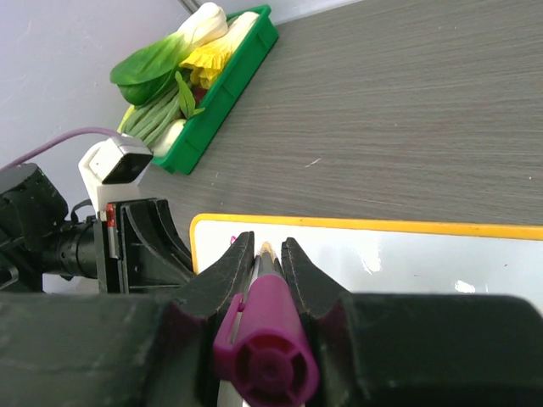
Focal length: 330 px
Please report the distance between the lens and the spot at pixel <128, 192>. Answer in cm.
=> 32.5cm
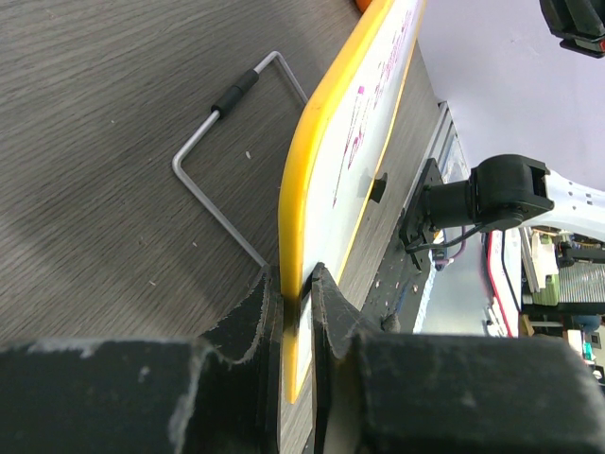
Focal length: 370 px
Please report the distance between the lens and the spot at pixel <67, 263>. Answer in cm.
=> 16.4cm
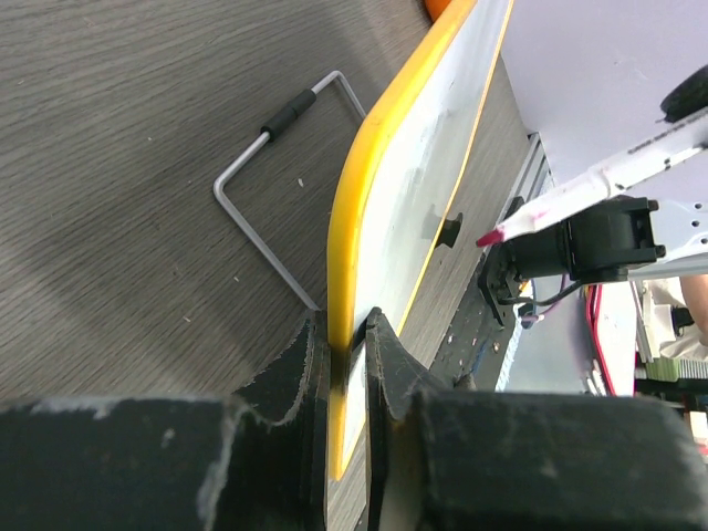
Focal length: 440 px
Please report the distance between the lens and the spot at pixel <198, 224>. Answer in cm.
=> 21.4cm
